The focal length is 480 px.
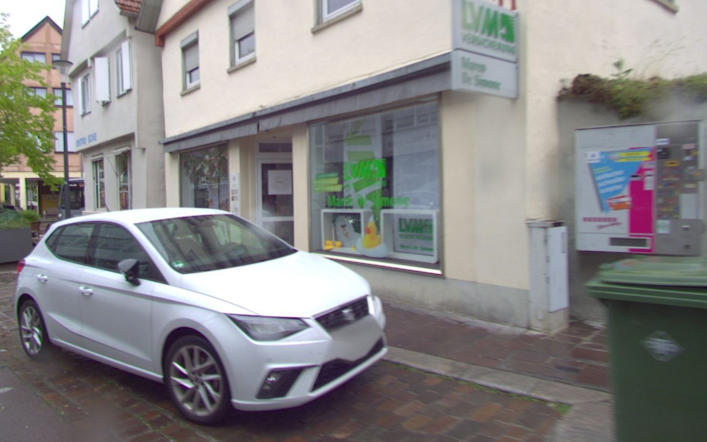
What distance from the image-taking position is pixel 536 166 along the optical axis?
199 inches

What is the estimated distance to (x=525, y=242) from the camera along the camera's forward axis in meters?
5.06

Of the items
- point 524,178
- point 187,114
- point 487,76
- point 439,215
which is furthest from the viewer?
point 187,114

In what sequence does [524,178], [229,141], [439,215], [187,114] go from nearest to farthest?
[524,178] < [439,215] < [229,141] < [187,114]

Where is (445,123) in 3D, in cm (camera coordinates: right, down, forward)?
(106, -111, 569)

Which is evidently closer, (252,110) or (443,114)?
(443,114)

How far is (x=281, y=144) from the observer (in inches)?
388

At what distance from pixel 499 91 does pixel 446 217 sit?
5.46 feet

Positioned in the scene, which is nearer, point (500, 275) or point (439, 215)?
point (500, 275)

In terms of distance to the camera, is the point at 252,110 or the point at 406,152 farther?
the point at 252,110

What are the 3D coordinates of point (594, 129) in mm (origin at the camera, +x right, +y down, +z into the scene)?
(2352, -877, 4929)

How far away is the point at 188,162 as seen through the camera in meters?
11.9

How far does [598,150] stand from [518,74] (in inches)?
41.8

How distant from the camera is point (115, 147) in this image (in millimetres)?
15087

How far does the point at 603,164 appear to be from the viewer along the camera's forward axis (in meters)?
4.92

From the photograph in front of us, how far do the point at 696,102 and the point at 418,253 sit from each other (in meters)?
3.46

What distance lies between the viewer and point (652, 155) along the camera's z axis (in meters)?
4.74

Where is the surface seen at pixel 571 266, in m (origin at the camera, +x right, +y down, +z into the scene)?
(2.16, 0.44, 5.05)

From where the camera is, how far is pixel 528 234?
5.03m

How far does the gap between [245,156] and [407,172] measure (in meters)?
4.13

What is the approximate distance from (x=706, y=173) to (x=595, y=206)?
90 centimetres

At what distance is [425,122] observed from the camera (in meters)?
6.63

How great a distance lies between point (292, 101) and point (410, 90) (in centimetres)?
285
